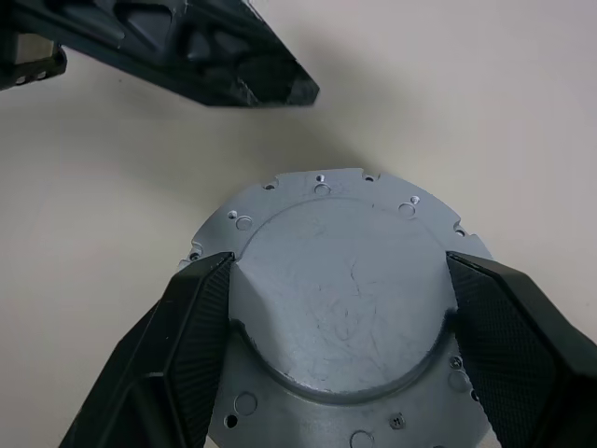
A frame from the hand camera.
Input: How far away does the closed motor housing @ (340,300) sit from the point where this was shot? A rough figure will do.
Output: approx. 0.09m
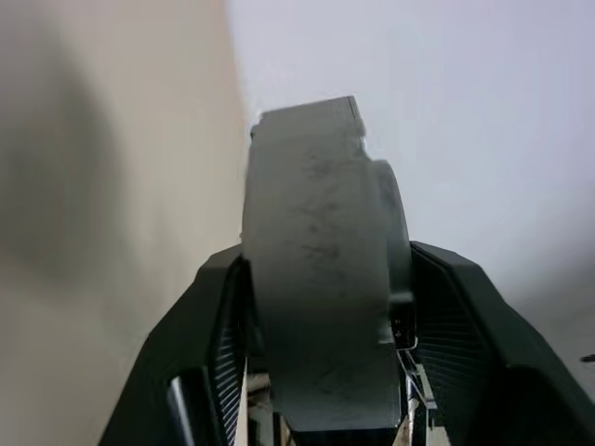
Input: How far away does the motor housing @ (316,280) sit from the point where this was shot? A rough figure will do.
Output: approx. 0.07m
